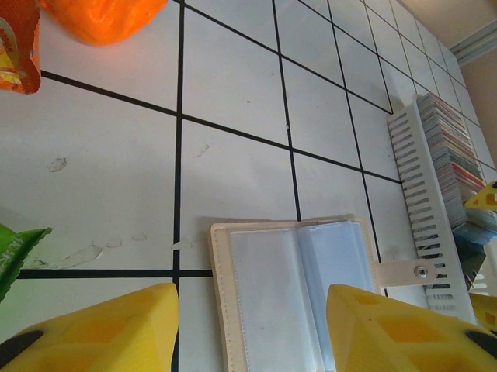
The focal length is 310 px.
Input: the fingertips are the origin. camera axes are x forward, y right, z up. where is the green wrapper, in inches?
Output: (0.9, -3.5, 0.5)
